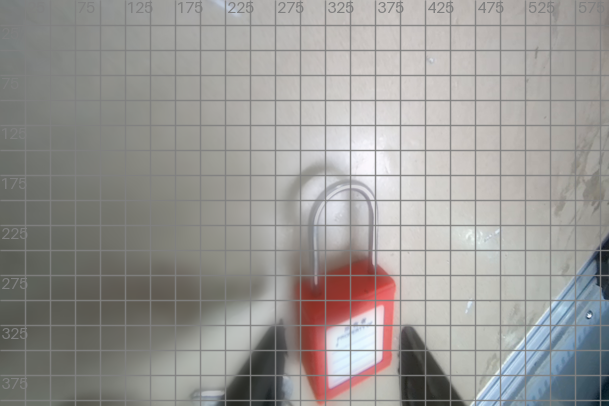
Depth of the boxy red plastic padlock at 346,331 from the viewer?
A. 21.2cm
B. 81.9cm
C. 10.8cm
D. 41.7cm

C

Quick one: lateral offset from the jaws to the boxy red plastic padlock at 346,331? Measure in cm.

Right 0.2cm.

